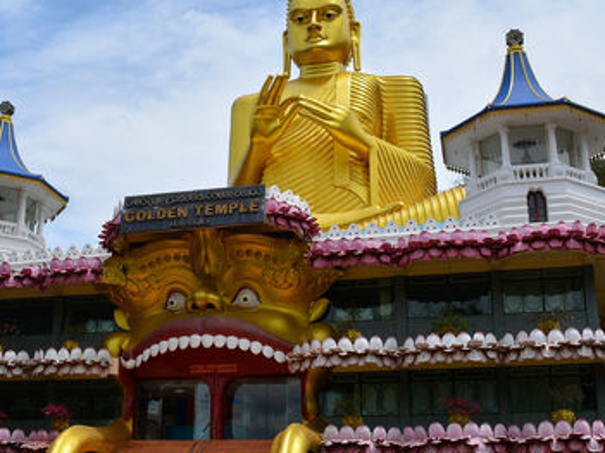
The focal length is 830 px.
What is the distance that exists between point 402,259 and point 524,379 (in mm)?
4872

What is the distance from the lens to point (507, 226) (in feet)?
80.7

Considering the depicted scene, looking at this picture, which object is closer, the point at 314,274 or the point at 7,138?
the point at 314,274

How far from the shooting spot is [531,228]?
2325 centimetres

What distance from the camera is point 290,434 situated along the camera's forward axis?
20.3m

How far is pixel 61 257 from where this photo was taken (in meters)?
26.2

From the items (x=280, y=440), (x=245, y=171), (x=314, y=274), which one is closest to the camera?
(x=280, y=440)

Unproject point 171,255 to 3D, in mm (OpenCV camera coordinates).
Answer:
(-3907, 868, 24455)

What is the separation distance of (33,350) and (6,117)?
10964 mm

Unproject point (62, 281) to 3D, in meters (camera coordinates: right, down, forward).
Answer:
(-7.56, 1.73, 25.55)

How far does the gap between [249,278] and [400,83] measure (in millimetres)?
13656

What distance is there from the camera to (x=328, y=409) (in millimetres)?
24686

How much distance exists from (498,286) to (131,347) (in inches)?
439

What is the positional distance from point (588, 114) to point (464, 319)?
313 inches

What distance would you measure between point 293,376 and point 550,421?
7.32m

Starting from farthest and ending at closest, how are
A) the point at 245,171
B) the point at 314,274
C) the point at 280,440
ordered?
1. the point at 245,171
2. the point at 314,274
3. the point at 280,440

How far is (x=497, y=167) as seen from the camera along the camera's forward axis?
2818cm

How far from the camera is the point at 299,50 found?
35.1 meters

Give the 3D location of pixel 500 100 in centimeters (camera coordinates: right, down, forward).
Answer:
(630, -400, 2756)

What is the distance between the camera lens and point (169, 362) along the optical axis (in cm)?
2508

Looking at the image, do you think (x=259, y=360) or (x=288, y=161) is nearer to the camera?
(x=259, y=360)

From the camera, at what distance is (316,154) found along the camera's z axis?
31.6 meters

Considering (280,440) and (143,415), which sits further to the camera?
(143,415)
